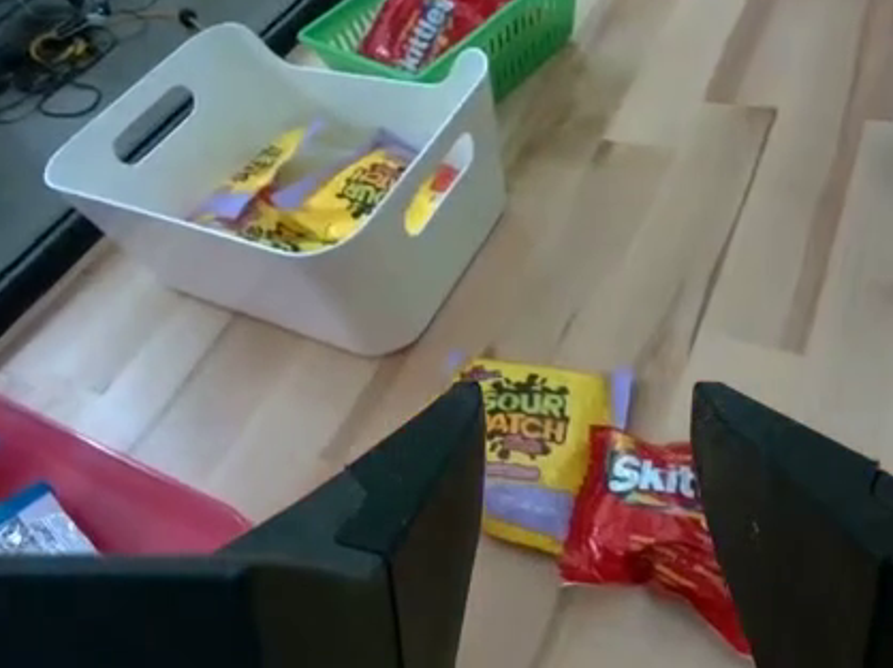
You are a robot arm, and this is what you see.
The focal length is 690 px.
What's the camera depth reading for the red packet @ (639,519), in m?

0.232

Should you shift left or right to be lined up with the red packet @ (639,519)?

right

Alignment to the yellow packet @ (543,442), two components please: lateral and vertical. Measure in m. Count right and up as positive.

(-0.004, -0.088)

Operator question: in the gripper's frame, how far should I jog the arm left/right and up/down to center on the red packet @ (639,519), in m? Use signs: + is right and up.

(0.027, -0.096)

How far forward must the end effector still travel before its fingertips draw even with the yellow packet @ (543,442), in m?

0.130

